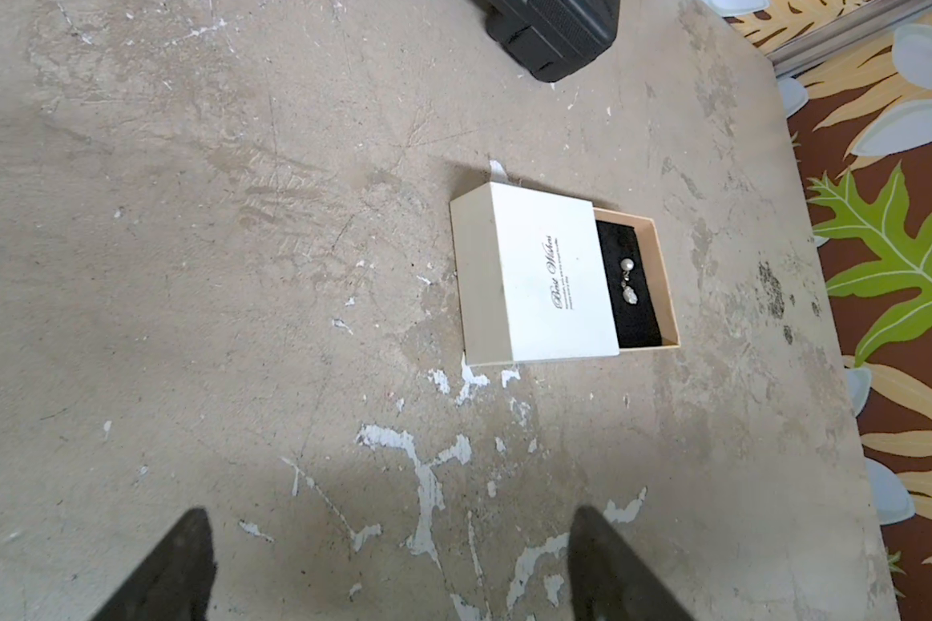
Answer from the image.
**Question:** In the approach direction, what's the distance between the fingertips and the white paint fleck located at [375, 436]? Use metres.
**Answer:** Approximately 0.127 meters.

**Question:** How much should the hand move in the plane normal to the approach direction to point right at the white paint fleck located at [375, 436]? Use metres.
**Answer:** 0.011 meters left, then 0.108 meters down.

